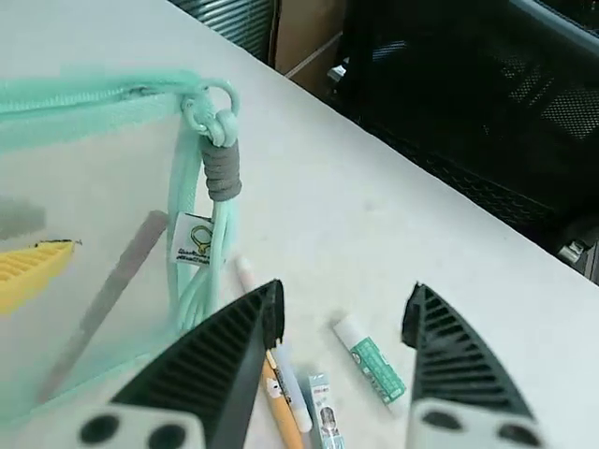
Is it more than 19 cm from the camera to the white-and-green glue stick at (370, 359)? Yes
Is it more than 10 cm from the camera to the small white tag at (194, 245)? Yes
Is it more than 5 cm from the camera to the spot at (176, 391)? Yes
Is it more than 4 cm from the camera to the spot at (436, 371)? Yes
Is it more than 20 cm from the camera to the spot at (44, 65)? Yes
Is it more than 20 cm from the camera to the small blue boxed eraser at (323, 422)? Yes
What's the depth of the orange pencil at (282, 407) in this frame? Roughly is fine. About 29 cm
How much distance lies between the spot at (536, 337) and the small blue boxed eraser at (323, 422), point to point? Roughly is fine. About 23 cm
